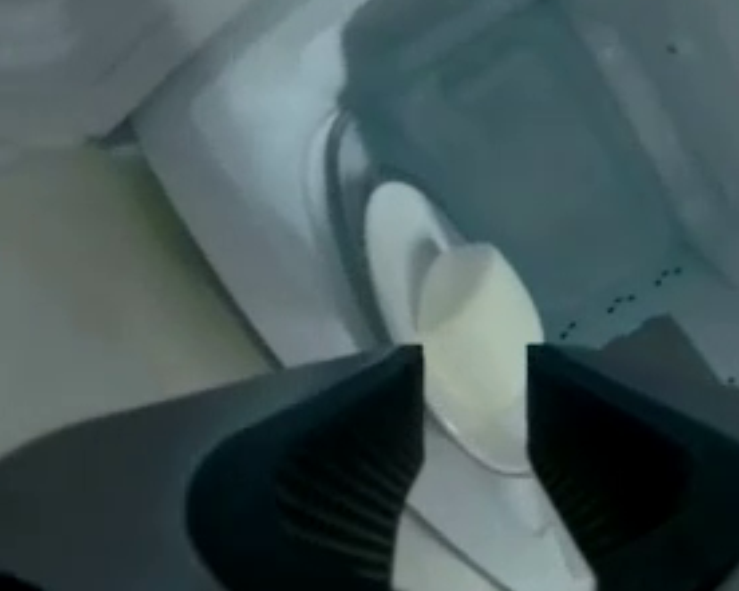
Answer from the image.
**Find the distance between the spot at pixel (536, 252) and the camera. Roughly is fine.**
Approximately 356 mm.

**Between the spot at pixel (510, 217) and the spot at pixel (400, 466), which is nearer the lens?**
The spot at pixel (400, 466).

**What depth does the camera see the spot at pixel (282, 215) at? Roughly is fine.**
Approximately 146 mm.

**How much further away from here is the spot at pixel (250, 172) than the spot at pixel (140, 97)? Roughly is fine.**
Approximately 27 mm.

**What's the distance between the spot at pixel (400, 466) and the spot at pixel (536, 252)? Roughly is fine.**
Approximately 291 mm.

